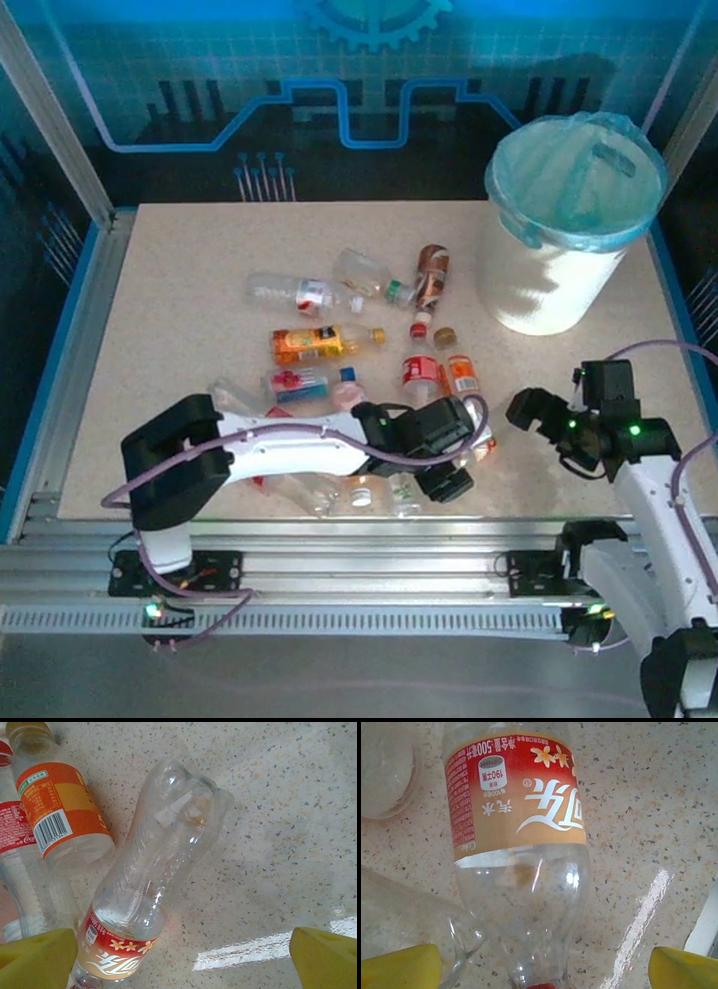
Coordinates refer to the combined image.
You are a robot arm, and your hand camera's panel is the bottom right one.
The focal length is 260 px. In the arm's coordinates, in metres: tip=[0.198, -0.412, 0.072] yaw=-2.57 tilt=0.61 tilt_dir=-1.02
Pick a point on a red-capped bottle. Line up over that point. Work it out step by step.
Red-capped bottle: pixel (516, 838)
Spot straight below the gripper: (543, 954)
Offset right in the image ≈ -0.010 m
Offset up in the image ≈ 0.044 m
Image right, in the arm's axes = (cos(yaw), sin(yaw)) = (cos(-2.57), sin(-2.57)) = (-0.841, -0.541)
Image up, in the arm's axes = (-sin(yaw), cos(yaw)) = (0.541, -0.841)
Move = offset right * image right + offset up * image up = -0.010 * (-0.841, -0.541) + 0.044 * (0.541, -0.841) = (0.032, -0.032) m
Goal = tip + move = (0.198, -0.412) + (0.032, -0.032) = (0.230, -0.444) m
Distance to move = sqrt(0.032^2 + (-0.032)^2) = 0.045 m
Lined up already (within 0.02 m)? 0.045 >= 0.02, so no
